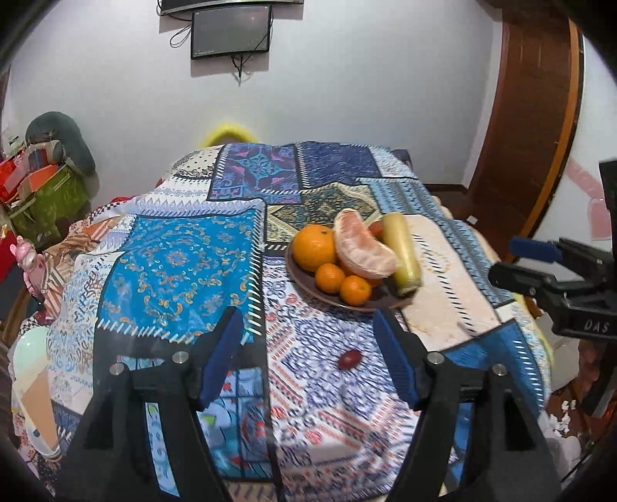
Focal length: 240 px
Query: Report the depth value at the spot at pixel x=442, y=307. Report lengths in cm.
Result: ~28.8 centimetres
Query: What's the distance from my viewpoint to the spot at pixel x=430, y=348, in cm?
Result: ~23.9 centimetres
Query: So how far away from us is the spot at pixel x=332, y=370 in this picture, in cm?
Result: ~22.2 centimetres
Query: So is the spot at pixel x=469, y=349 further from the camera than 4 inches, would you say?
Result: yep
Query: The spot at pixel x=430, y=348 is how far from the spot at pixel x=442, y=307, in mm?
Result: ~74 millimetres
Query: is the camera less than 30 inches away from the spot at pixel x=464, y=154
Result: nope
